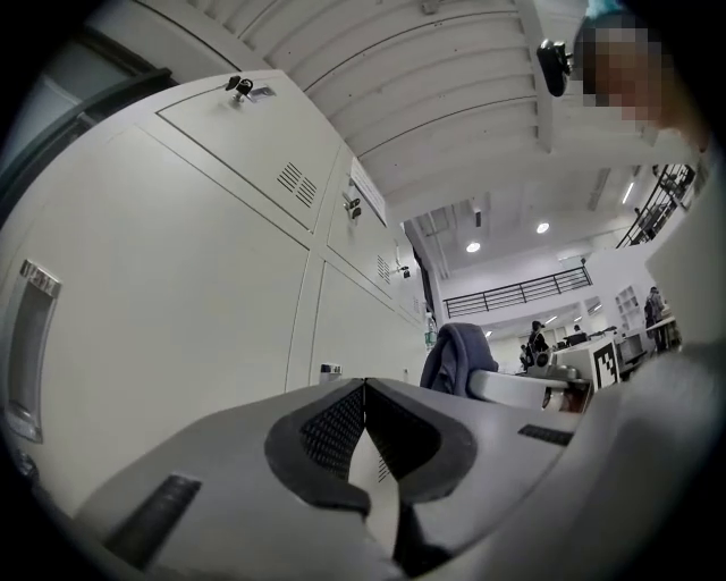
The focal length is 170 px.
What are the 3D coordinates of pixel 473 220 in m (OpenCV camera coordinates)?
(3.210, -2.080, 4.355)

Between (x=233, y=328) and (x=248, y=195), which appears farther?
(x=248, y=195)

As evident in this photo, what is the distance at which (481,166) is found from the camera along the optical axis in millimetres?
1254

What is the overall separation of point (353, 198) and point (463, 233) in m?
5.647

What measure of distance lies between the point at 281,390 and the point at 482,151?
2.073m

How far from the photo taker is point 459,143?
1.126 meters

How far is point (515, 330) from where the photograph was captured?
5.253m

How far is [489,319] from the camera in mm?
5276

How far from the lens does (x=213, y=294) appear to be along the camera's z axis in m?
0.119

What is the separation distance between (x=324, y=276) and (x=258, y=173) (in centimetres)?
17.2

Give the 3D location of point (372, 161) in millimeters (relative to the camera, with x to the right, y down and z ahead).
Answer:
(74, -1222, 1390)

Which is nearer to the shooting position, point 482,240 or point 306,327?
point 306,327

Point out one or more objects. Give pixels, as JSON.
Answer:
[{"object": "locker door", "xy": [169, 295]}]

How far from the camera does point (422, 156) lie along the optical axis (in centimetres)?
129.0

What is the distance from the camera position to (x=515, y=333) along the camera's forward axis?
5.262 meters

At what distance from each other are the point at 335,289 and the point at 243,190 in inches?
7.27

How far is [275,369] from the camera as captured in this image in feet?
0.499

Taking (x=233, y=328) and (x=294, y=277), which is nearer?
(x=233, y=328)
